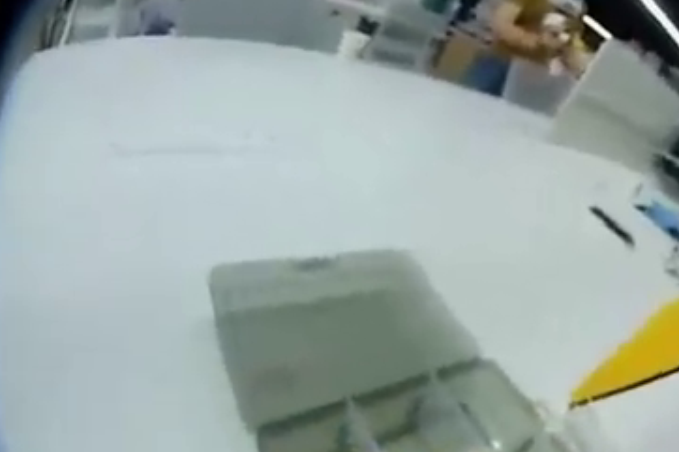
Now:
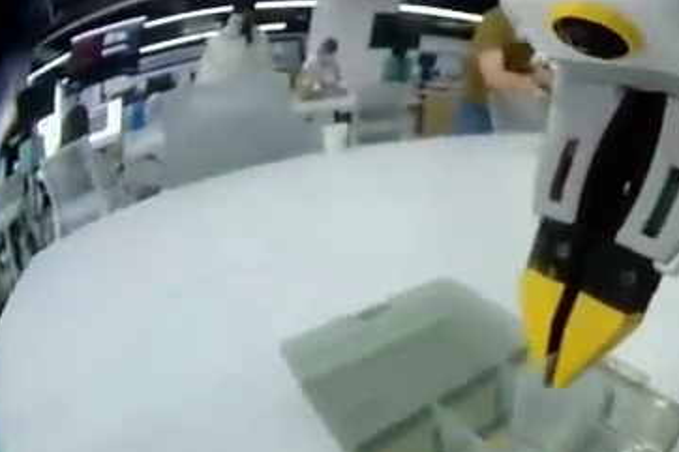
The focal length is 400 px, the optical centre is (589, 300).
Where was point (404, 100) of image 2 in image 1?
[431, 31]
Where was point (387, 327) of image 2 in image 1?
[325, 283]
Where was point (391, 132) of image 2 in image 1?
[406, 56]
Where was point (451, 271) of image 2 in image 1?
[411, 243]
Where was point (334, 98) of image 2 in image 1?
[368, 2]
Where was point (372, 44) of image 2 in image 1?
out of view
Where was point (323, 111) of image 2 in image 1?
[352, 11]
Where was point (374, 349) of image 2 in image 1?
[304, 302]
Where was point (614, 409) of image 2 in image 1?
out of view
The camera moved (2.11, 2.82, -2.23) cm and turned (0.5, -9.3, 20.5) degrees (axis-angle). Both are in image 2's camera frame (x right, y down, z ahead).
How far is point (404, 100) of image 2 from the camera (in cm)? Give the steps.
In image 1: (431, 31)
Lens distortion: too large to triangulate
Depth ~ 255.7 cm
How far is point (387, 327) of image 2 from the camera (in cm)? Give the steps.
In image 1: (325, 283)
Lens distortion: too large to triangulate
Depth ~ 28.8 cm
